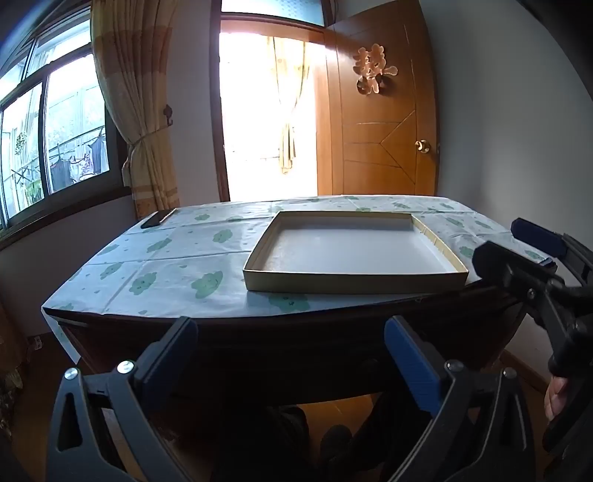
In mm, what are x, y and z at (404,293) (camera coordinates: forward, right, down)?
(244, 136, 45)

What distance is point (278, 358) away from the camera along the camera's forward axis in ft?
0.739

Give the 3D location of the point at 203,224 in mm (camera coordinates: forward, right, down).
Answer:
(510, -203, -73)

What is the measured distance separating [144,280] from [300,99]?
2.590 meters

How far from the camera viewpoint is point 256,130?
7.218ft

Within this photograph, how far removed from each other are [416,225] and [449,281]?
0.213 m

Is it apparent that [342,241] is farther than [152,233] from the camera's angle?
No

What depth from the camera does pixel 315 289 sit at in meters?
0.255

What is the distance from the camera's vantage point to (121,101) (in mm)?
625

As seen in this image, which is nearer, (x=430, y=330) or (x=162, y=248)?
(x=430, y=330)

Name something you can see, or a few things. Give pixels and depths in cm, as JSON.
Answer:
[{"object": "phone", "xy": [158, 219], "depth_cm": 58.3}]

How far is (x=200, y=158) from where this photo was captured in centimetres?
103.0

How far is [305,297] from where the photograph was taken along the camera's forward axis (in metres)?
0.252

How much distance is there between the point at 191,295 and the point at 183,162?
98.3 cm

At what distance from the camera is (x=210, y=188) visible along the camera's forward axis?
1130mm

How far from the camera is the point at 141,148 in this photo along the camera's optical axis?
2.571ft

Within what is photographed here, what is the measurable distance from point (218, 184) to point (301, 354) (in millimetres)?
1110

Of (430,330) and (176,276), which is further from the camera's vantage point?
(176,276)
